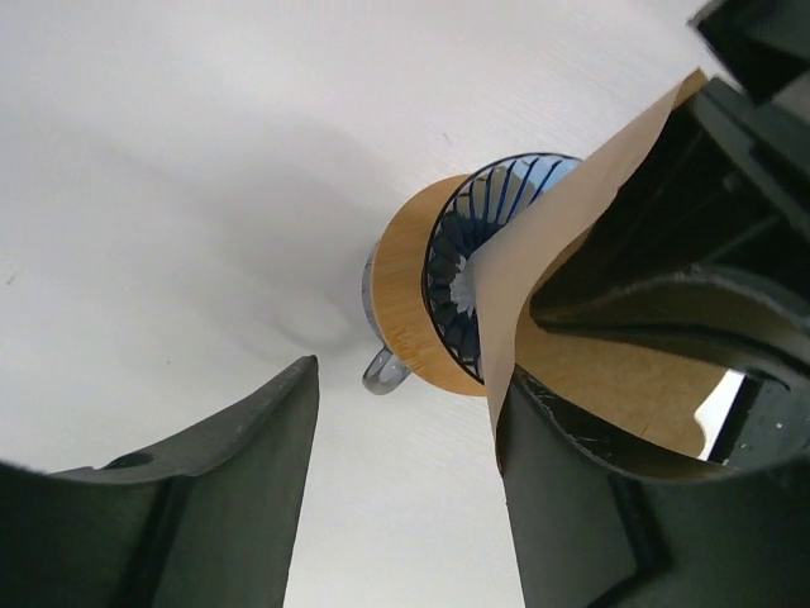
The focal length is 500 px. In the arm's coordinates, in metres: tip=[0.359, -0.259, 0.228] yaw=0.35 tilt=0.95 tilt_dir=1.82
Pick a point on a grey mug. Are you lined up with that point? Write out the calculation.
Grey mug: pixel (380, 366)
Going straight down, the gripper lands at: (366, 350)
Gap right in the picture ≈ 0.010 m
Gap up in the picture ≈ -0.011 m
Picture right, in the arm's axes = (cos(yaw), sin(yaw)) = (cos(0.35), sin(0.35)) = (0.939, 0.343)
Picture up, in the arm's axes = (-sin(yaw), cos(yaw)) = (-0.343, 0.939)
Move = gap right × picture right + gap up × picture up = 0.010 × (0.939, 0.343) + (-0.011) × (-0.343, 0.939) = (0.013, -0.007) m
Goal = tip + move = (0.359, -0.259) + (0.013, -0.007) = (0.372, -0.266) m
Length of the move = √(0.013² + (-0.007)²) = 0.015 m
Lined up (within 0.02 m)? 0.015 < 0.02, so yes
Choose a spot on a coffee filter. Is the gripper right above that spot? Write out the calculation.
Coffee filter: pixel (594, 374)
Going straight down, the gripper lands at: (366, 350)
Gap right in the picture ≈ 0.075 m
Gap up in the picture ≈ -0.005 m
Picture right, in the arm's axes = (cos(yaw), sin(yaw)) = (cos(0.35), sin(0.35)) = (0.939, 0.343)
Picture up, in the arm's axes = (-sin(yaw), cos(yaw)) = (-0.343, 0.939)
Move = gap right × picture right + gap up × picture up = 0.075 × (0.939, 0.343) + (-0.005) × (-0.343, 0.939) = (0.072, 0.021) m
Goal = tip + move = (0.359, -0.259) + (0.072, 0.021) = (0.431, -0.238) m
Length of the move = √(0.072² + 0.021²) = 0.075 m
Lined up (within 0.02 m)? 0.075 ≥ 0.02, so no
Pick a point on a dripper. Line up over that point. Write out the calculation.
Dripper: pixel (457, 279)
Going straight down, the gripper lands at: (366, 350)
Gap right in the picture ≈ 0.028 m
Gap up in the picture ≈ 0.032 m
Picture right, in the arm's axes = (cos(yaw), sin(yaw)) = (cos(0.35), sin(0.35)) = (0.939, 0.343)
Picture up, in the arm's axes = (-sin(yaw), cos(yaw)) = (-0.343, 0.939)
Move = gap right × picture right + gap up × picture up = 0.028 × (0.939, 0.343) + 0.032 × (-0.343, 0.939) = (0.015, 0.040) m
Goal = tip + move = (0.359, -0.259) + (0.015, 0.040) = (0.374, -0.219) m
Length of the move = √(0.015² + 0.040²) = 0.043 m
Lined up to begin with (within 0.02 m)? 0.043 ≥ 0.02, so no
